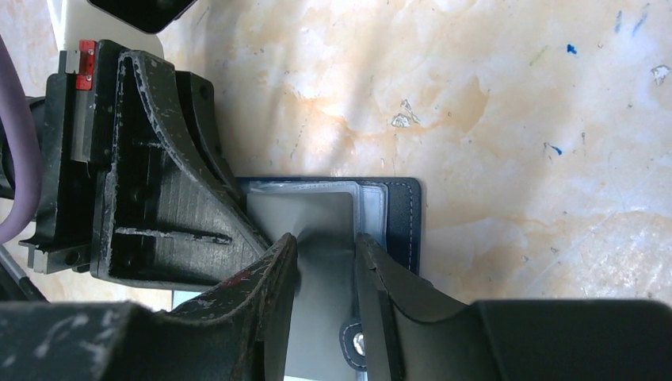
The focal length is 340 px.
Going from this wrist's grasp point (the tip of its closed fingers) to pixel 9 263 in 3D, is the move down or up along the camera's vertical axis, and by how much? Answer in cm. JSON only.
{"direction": "down", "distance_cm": 5.6}

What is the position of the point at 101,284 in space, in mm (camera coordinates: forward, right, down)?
(278, -192, 75)

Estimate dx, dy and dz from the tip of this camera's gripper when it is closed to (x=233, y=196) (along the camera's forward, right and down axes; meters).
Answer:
(0.014, -0.045, -0.019)

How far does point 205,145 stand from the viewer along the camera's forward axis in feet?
0.547

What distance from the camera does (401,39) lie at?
0.145 m

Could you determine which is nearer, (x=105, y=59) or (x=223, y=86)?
(x=105, y=59)

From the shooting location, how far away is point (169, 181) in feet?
0.511

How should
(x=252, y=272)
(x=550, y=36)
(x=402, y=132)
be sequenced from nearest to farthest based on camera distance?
(x=252, y=272) → (x=550, y=36) → (x=402, y=132)

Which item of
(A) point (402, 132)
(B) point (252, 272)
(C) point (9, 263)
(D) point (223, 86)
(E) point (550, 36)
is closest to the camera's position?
(B) point (252, 272)

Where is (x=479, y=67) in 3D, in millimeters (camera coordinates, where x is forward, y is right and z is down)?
(130, 55, -48)

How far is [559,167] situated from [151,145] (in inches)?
6.45

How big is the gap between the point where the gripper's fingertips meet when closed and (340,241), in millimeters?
8

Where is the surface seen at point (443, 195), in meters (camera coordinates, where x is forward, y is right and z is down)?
(0.139, 0.043, 0.001)

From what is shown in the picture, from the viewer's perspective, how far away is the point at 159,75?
0.148m

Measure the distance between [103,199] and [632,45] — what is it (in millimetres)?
205

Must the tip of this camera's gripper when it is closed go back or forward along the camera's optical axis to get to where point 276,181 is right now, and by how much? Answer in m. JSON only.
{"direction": "forward", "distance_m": 0.026}

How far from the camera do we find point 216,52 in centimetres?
20.1

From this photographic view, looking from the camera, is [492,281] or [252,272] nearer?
[252,272]

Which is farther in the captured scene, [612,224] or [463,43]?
[463,43]

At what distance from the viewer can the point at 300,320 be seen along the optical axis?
16.3 centimetres

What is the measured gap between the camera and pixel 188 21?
21.3cm

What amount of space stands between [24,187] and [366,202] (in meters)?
0.138

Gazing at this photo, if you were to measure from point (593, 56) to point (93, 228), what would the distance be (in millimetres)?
205

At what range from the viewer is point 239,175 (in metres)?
0.194

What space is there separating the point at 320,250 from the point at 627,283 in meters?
0.113

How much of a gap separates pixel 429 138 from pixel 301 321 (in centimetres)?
10.3

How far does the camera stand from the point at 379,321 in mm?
81
